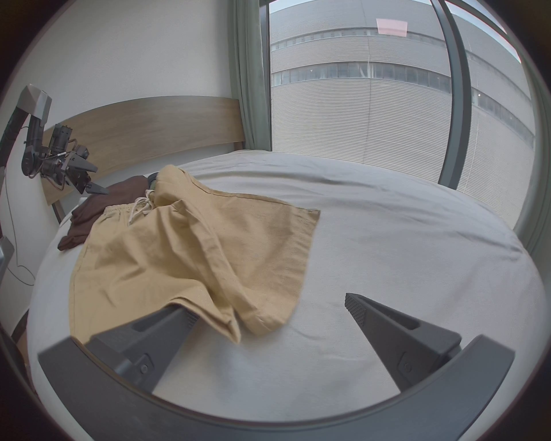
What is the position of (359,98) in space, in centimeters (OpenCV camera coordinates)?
(54.6, -80.1, 72.1)

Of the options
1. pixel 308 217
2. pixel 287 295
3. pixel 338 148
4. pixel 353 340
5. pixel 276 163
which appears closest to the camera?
pixel 353 340

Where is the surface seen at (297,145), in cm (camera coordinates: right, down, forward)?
(17.8, -60.0, 111.1)

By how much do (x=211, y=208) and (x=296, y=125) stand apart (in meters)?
1.070

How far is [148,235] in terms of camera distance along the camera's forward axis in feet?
0.593

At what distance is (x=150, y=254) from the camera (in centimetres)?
17.3

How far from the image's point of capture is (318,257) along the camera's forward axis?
18.4 centimetres

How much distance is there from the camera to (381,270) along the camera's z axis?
15.7 centimetres

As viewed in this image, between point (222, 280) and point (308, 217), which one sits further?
point (308, 217)

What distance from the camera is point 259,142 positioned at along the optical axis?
1171 mm

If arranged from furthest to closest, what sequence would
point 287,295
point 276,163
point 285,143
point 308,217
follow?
point 285,143 → point 276,163 → point 308,217 → point 287,295

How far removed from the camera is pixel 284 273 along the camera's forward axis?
161 mm

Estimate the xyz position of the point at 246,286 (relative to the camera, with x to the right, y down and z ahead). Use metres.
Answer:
(-0.031, 0.069, 0.150)

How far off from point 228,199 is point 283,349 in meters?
0.309

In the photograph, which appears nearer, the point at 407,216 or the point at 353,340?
the point at 353,340

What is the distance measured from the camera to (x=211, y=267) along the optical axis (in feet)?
0.412

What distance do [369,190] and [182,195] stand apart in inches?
18.25

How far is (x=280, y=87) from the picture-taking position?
0.949 metres

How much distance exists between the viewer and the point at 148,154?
68.8 cm

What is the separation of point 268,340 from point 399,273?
17.2cm

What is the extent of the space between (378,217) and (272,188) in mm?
266

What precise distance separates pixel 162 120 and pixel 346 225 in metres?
1.134

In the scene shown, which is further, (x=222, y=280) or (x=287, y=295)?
(x=287, y=295)
